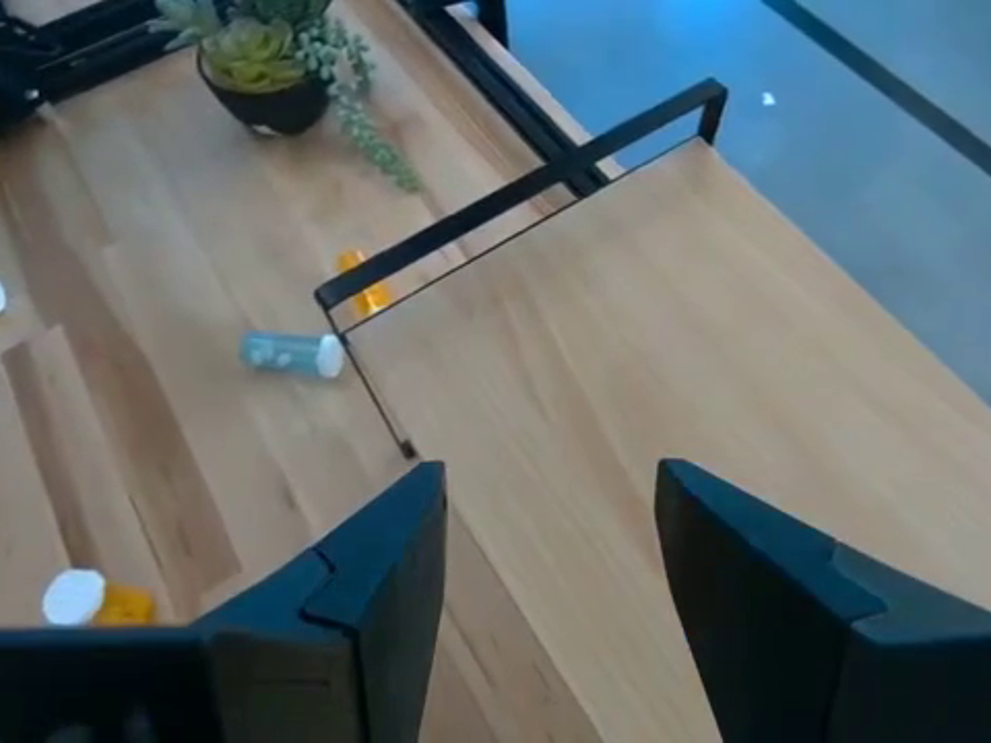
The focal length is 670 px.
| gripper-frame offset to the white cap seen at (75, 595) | left: 22.0 centimeters, down: 16.3 centimeters, forward: 17.2 centimeters |
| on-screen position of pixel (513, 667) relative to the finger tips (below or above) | below |
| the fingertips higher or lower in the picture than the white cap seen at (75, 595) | higher |
